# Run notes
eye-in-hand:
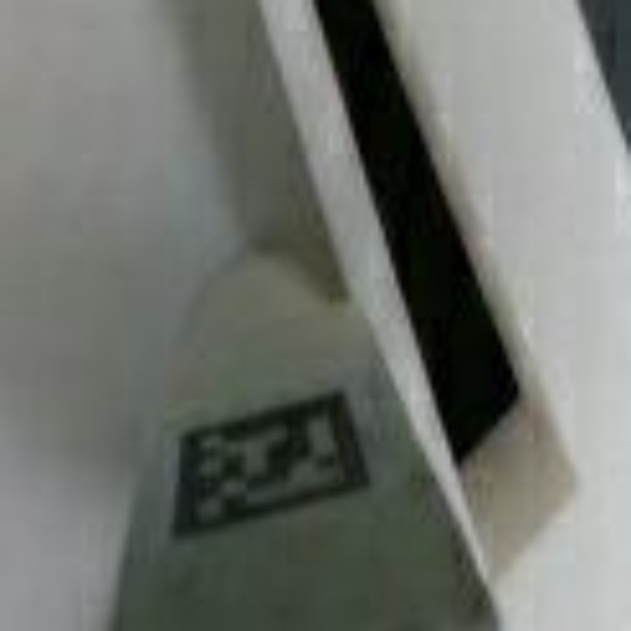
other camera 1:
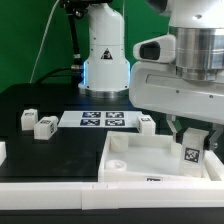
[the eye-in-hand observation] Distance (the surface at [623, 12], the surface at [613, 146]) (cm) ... 3
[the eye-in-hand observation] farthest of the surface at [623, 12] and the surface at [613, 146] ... surface at [623, 12]
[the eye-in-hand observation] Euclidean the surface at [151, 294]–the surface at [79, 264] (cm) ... 1
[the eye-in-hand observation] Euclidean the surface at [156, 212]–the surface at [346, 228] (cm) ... 3
